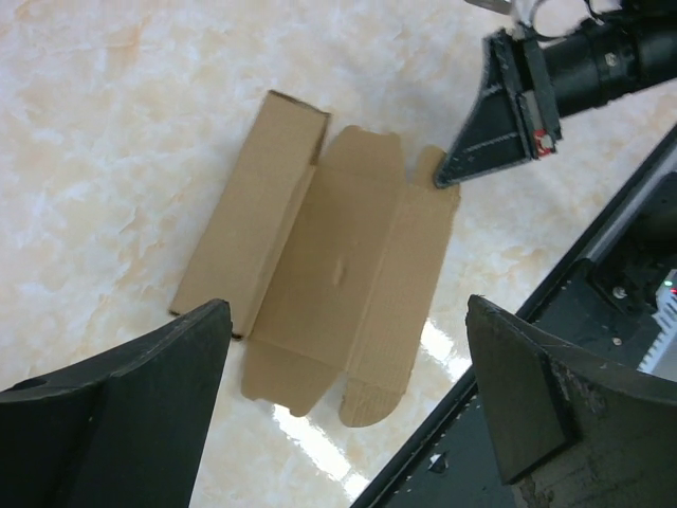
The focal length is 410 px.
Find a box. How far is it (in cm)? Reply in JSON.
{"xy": [323, 249], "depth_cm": 35.4}
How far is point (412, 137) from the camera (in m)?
0.44
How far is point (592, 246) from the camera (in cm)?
45.6
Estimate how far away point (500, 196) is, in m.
0.45
